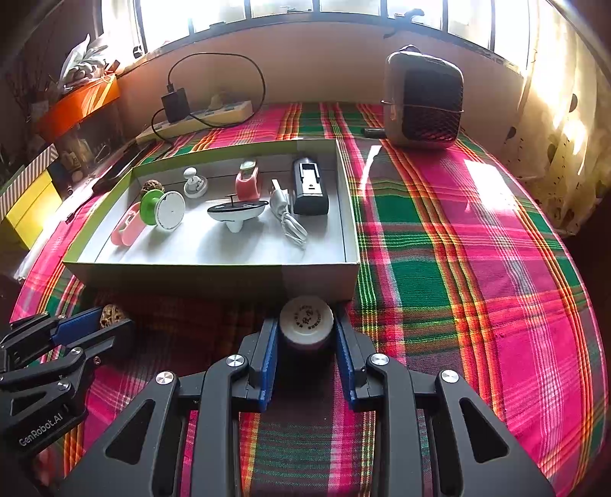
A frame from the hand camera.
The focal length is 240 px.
Which is further off, the surface at (442, 273) or the surface at (228, 354)?

the surface at (442, 273)

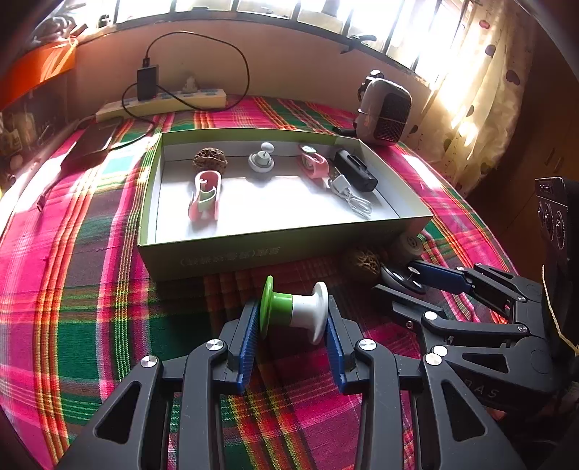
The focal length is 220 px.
Which is further off, the walnut seen at (210, 161) or the open green box seen at (253, 249)?

the walnut

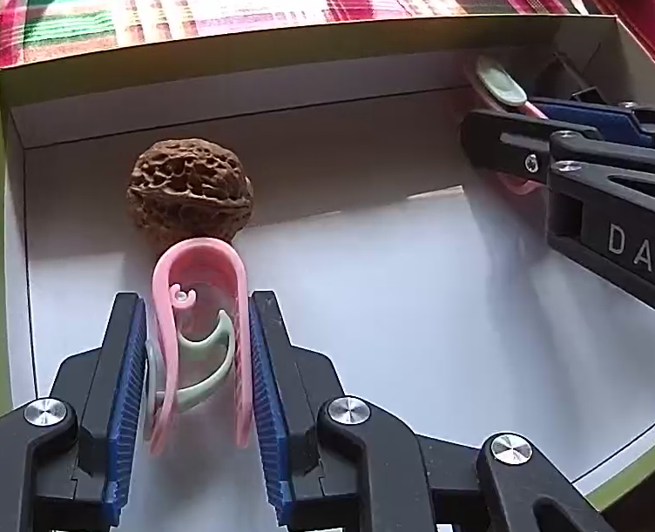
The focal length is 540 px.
Which is further off, the white box seen at (368, 278) or the walnut seen at (191, 197)?

the white box

